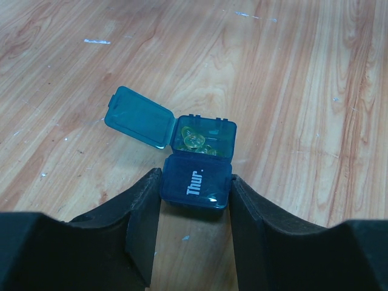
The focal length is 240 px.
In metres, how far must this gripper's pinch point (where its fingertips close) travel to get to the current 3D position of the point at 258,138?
0.056

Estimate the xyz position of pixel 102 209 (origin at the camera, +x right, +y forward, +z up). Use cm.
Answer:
(-3.4, 8.5, -2.2)

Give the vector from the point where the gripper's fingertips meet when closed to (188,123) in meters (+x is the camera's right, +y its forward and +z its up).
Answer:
(-0.005, 0.002, 0.034)

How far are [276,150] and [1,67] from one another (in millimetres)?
247

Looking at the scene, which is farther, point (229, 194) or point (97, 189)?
point (97, 189)

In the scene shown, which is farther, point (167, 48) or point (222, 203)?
point (167, 48)

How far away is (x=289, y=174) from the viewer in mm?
158

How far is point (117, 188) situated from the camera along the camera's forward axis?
0.157m

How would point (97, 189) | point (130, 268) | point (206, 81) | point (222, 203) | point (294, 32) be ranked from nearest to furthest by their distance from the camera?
1. point (130, 268)
2. point (222, 203)
3. point (97, 189)
4. point (206, 81)
5. point (294, 32)

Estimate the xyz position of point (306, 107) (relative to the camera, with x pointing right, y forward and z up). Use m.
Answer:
(0.084, 0.182, 0.031)

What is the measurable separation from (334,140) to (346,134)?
11 mm

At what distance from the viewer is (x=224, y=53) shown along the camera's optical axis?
0.210m

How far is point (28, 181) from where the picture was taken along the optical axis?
0.528 ft

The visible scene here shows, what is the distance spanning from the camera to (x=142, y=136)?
13.6cm

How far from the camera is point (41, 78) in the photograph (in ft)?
0.667

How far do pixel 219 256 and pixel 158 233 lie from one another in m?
0.039

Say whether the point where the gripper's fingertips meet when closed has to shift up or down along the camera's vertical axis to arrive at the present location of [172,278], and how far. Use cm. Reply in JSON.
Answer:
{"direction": "down", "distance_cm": 5.5}

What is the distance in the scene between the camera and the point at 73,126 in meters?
0.180

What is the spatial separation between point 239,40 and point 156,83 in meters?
0.089

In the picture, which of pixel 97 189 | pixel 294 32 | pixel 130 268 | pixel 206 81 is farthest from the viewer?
pixel 294 32

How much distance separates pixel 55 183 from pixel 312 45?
0.238m

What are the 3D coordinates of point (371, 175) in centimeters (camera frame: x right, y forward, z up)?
(11.6, 15.6, -1.9)

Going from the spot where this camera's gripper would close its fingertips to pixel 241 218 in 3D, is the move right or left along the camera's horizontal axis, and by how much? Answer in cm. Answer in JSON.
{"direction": "right", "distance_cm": 2.0}

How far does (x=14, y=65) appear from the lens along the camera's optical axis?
21.1 cm

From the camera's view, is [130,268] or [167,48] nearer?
[130,268]

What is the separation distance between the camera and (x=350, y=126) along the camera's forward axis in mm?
173

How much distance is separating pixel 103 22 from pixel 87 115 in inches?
4.40
